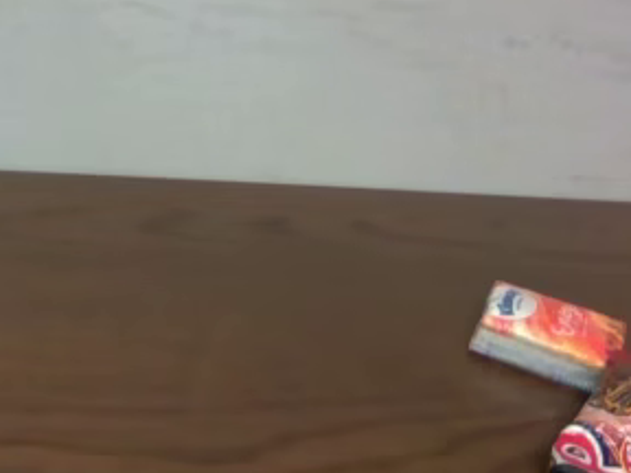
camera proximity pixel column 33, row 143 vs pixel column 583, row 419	Pixel column 583, row 419.
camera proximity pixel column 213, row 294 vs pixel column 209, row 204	Pixel column 213, row 294.
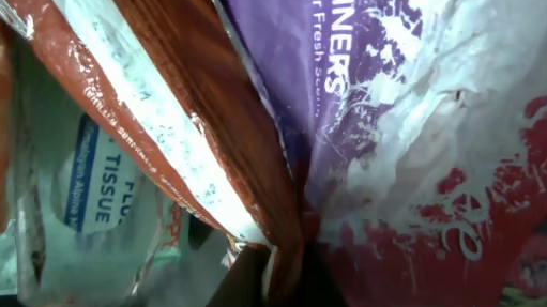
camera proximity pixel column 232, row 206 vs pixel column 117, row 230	Pixel column 232, row 206.
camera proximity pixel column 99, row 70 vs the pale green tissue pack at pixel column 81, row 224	Pixel column 99, row 70.
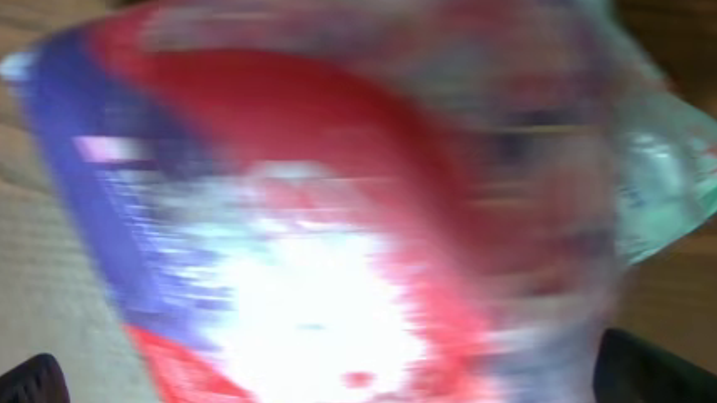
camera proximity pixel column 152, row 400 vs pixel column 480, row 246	Pixel column 480, row 246.
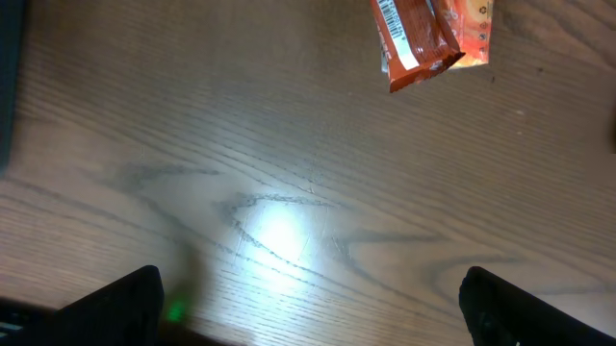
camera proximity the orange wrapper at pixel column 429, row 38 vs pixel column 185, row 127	The orange wrapper at pixel column 429, row 38.
